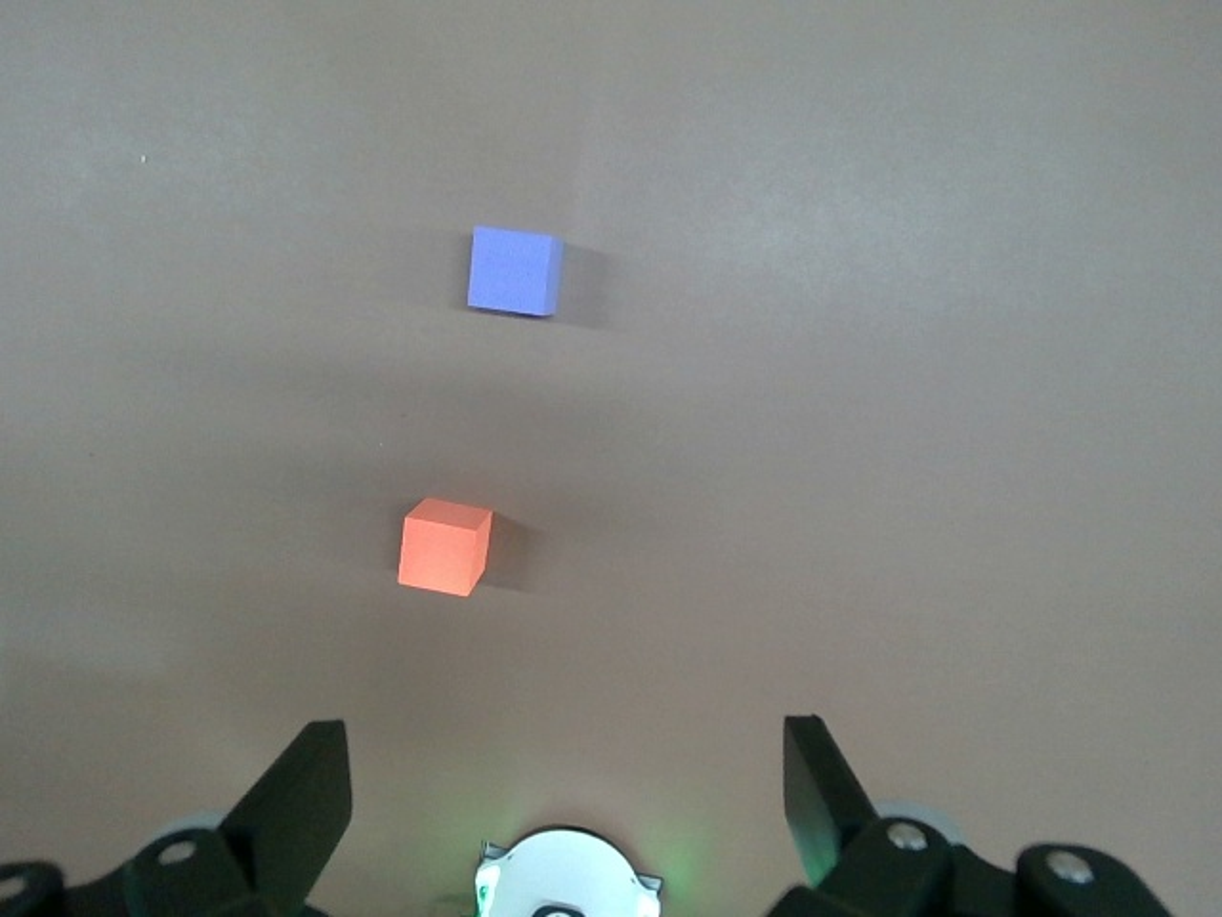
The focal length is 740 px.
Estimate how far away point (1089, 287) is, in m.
0.582
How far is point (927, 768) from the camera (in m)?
0.685
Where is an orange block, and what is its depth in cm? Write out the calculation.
Pixel: (443, 558)
Opposite edges: (436, 589), (453, 503)
Size in the image = √((453 - 436)² + (589 - 503)²) = 88 px
Physical size ≈ 7.6 cm
Distance from the camera = focal length · physical size / size in the image = 740 · 7.6 / 88 = 63.9 cm
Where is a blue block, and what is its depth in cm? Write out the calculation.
Pixel: (516, 266)
Opposite edges: (471, 266), (560, 277)
Size in the image = √((560 - 471)² + (277 - 266)²) = 90 px
Physical size ≈ 6.9 cm
Distance from the camera = focal length · physical size / size in the image = 740 · 6.9 / 90 = 56.7 cm
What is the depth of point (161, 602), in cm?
72.1
